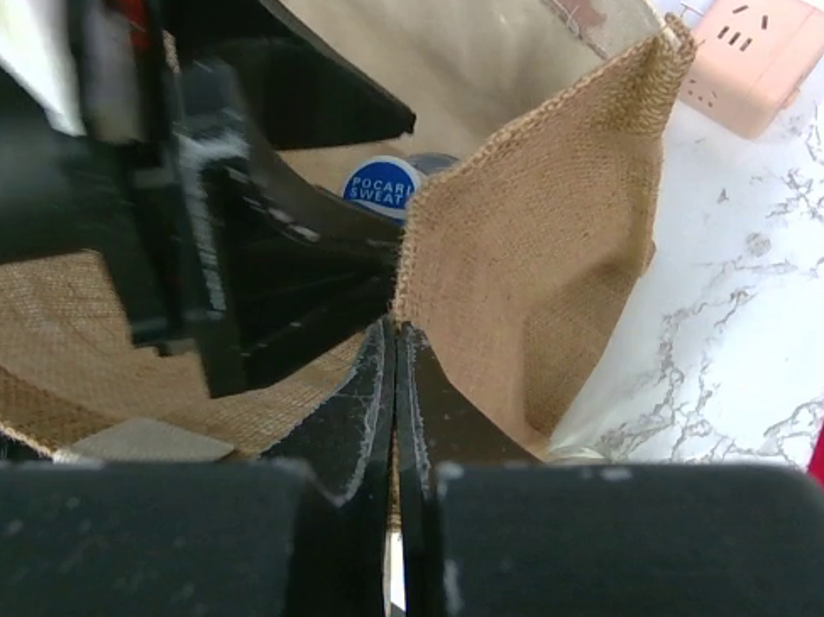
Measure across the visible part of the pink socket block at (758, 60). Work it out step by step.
True size ≈ 5.8 cm
Edge pixels: (698, 23), (801, 86)
Apparent size = √((801 − 698)² + (86 − 23)²) = 121 px
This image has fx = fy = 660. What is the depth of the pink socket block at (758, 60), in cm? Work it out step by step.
Distance = focal length × true size / apparent size = 660 × 5.8 / 121 = 31.6 cm
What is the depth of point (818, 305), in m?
0.349
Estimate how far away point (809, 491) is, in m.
0.033
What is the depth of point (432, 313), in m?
0.165
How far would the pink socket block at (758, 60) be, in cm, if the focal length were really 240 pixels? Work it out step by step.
Distance = focal length × true size / apparent size = 240 × 5.8 / 121 = 11.5 cm
